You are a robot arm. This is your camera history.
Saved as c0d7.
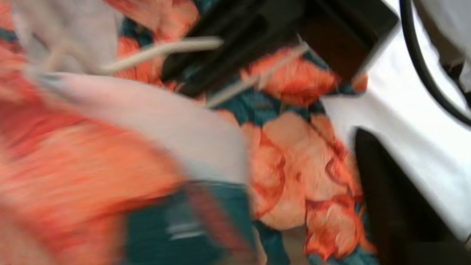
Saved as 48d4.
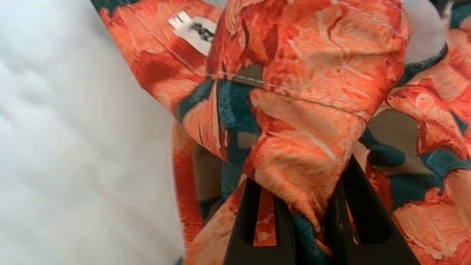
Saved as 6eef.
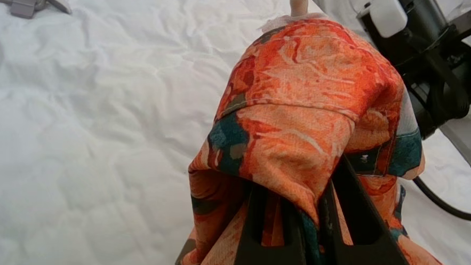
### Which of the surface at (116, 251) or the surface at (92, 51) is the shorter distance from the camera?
The surface at (116, 251).

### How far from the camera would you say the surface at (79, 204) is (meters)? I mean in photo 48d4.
~0.198 m.

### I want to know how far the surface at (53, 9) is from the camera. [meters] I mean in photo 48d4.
~0.223 m.

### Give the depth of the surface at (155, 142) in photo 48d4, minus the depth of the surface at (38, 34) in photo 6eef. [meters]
-0.320 m.

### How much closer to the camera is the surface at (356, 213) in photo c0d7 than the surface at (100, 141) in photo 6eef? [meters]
0.119 m.

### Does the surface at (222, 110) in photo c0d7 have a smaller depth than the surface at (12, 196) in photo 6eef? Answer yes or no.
Yes.

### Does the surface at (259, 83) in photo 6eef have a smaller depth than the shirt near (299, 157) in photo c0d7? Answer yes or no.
Yes.

